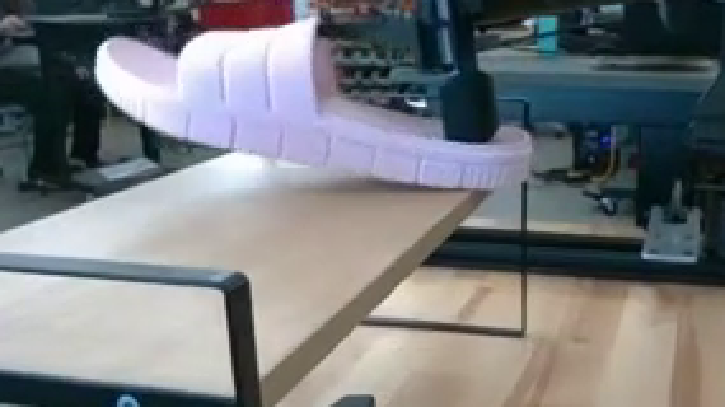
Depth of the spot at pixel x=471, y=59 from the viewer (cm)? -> 45.1 centimetres
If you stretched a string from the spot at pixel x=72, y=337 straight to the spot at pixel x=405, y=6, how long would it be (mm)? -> 277 millimetres
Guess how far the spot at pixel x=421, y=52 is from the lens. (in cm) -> 45.5 centimetres
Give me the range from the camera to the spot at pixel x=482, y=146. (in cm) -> 44.2 centimetres
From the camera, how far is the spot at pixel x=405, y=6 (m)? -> 0.466 metres
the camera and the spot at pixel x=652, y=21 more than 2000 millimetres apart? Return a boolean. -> False
